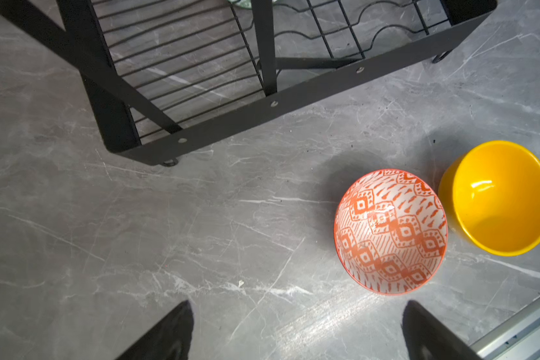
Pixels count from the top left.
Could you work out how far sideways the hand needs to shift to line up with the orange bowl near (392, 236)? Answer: Right: 11 centimetres
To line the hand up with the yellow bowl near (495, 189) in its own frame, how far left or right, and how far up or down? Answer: Right: 24 centimetres / down: 3 centimetres
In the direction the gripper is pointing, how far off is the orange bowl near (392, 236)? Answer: About 15 centimetres
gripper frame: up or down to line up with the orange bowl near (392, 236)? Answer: Down
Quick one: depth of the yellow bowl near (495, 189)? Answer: About 26 centimetres
